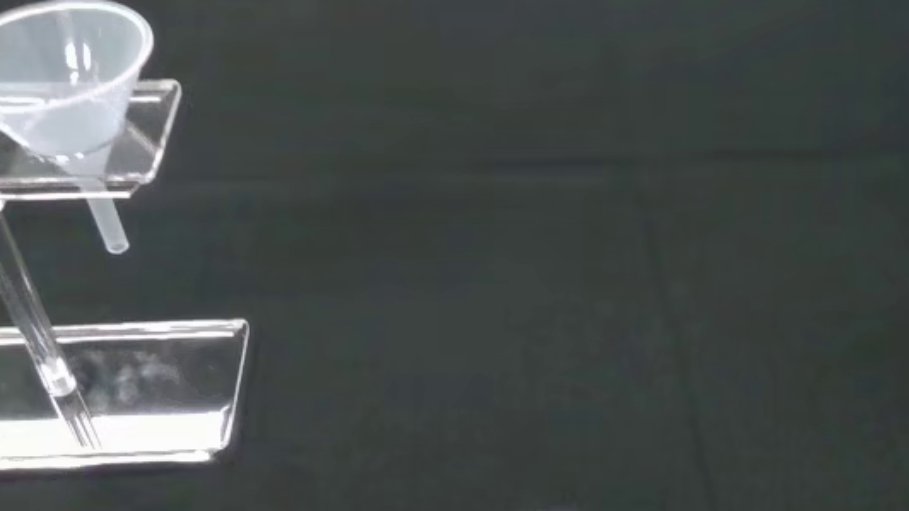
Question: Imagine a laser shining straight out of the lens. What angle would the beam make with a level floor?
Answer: 43 deg

